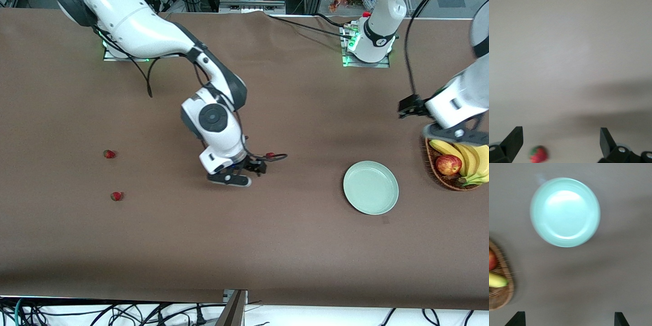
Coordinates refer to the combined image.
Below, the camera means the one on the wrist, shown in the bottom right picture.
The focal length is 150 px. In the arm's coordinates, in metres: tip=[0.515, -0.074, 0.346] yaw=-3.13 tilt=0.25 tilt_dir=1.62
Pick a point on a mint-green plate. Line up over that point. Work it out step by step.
Mint-green plate: pixel (565, 211)
Where the gripper would land: (575, 243)
Gap right in the image ~ -0.029 m
Gap up in the image ~ 0.094 m
Image right, in the arm's axes = (cos(yaw), sin(yaw)) = (cos(-3.13), sin(-3.13)) = (-1.000, -0.012)
Image up, in the arm's axes = (-sin(yaw), cos(yaw)) = (0.012, -1.000)
Move = gap right * image right + gap up * image up = -0.029 * (-1.000, -0.012) + 0.094 * (0.012, -1.000) = (0.030, -0.094) m
Goal = tip + move = (0.515, -0.074) + (0.030, -0.094) = (0.545, -0.168) m
Distance to move = sqrt(0.030**2 + (-0.094)**2) = 0.099 m
Lined up to begin with (within 0.02 m)? 0.099 >= 0.02, so no
